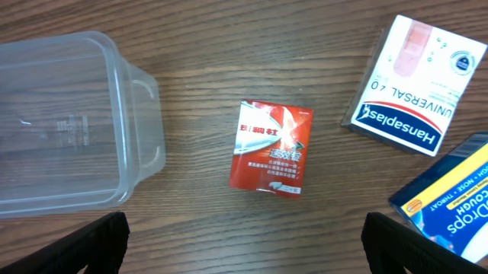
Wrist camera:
**Question:** Before approaching the white Hansaplast box at <407, 87>, how far must I move horizontally and vertically to be lined up?
**Answer:** Right: 147 millimeters and up: 20 millimeters.

**Question:** How far is the container at <140, 152> from where the fingertips are?
**Answer:** 150 millimeters.

**Question:** Is the gripper to the left of the red packet at <271, 148> in the image?
**Answer:** Yep.

**Question:** Tell me how much farther the gripper must advance to line up with the white Hansaplast box at <407, 87>.
**Answer:** 146 millimeters.

**Question:** What is the remaining forward travel for the fingers to reach the red packet at <271, 148>?
**Answer:** 139 millimeters.

